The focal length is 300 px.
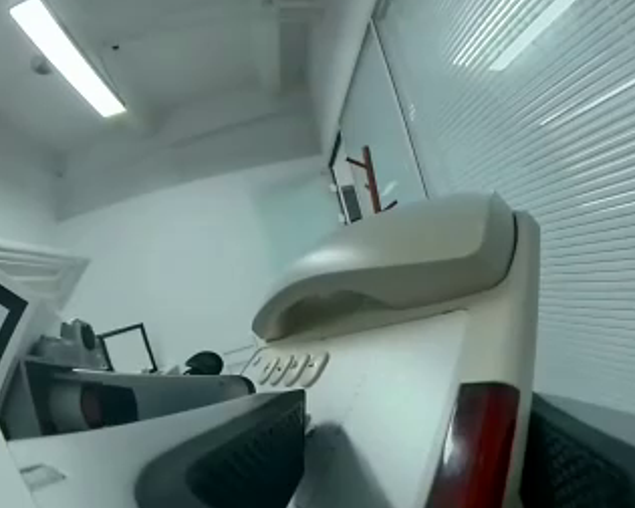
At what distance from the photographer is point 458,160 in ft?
3.18

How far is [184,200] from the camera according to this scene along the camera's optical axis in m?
3.53

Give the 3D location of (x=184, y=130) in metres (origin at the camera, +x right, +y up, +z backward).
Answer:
(-1.655, 1.452, -3.593)

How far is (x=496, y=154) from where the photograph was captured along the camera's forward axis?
0.77 metres

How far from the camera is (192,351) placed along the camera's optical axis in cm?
339.3

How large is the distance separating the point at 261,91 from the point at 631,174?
401.9cm

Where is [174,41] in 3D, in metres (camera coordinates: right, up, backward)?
(-1.437, 1.905, -2.512)

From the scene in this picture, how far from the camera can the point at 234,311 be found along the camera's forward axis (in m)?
3.44

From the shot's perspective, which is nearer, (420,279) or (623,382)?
(420,279)

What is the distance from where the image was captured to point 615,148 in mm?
398

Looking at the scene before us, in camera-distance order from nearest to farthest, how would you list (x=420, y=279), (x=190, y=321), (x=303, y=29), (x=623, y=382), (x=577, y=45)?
(x=420, y=279), (x=577, y=45), (x=623, y=382), (x=303, y=29), (x=190, y=321)

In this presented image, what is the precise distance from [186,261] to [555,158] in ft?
11.68

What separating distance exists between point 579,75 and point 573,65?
1.17 inches

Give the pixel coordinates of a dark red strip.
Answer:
(476, 468)

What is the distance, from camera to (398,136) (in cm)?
140.1

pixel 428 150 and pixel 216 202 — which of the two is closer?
pixel 428 150

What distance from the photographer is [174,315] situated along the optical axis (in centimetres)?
341.7

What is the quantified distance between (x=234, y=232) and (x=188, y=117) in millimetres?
1546
